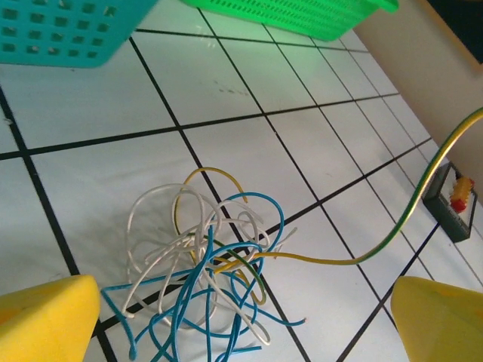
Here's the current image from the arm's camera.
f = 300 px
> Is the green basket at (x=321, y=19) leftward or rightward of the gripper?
right
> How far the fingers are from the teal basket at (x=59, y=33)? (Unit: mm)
166 millimetres
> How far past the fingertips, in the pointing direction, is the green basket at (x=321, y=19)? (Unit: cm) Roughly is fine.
38 centimetres
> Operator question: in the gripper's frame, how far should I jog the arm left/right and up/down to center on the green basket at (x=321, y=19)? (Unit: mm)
105 millimetres right, 92 millimetres up
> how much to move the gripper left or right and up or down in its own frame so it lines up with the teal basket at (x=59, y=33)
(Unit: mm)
100 millimetres left, 74 millimetres up
